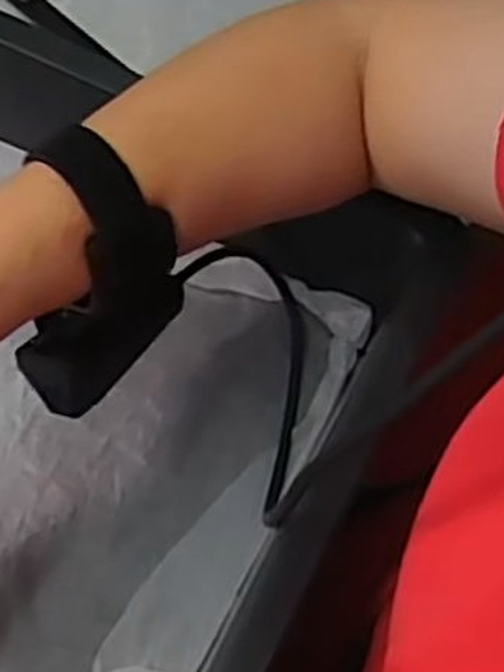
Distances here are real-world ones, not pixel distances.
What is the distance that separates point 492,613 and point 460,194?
15.6 centimetres

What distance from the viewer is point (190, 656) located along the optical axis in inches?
15.11

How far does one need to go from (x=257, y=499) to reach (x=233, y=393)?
53 millimetres

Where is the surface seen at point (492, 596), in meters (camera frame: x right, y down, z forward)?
(0.067, 0.073, 0.278)

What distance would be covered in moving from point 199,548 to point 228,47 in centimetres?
20.4

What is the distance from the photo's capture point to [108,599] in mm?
395

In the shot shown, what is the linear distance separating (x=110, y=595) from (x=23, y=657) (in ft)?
0.138

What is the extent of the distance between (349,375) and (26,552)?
6.34 inches

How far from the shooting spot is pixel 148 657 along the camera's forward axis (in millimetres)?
381

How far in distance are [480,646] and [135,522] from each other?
0.581 ft

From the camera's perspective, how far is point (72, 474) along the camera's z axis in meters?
0.419

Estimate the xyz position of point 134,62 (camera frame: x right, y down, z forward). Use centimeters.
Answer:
(-6.5, -15.1, 51.7)

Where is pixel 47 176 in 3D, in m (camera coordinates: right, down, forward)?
(-0.071, -0.055, 0.325)

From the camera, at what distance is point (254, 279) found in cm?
45.9

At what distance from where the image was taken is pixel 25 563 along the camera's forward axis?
0.398 meters

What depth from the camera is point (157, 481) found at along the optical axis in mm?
423

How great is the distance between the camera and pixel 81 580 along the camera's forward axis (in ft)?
1.307

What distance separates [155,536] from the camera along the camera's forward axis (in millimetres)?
410
